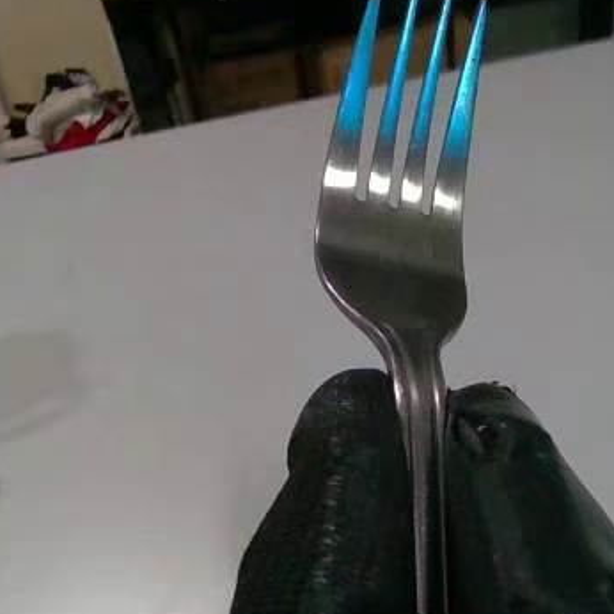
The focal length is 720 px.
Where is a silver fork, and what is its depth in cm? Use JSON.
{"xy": [389, 242], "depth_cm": 12.2}
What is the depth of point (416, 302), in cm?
11.5
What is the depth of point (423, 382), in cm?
10.1
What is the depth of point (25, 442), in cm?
32.6
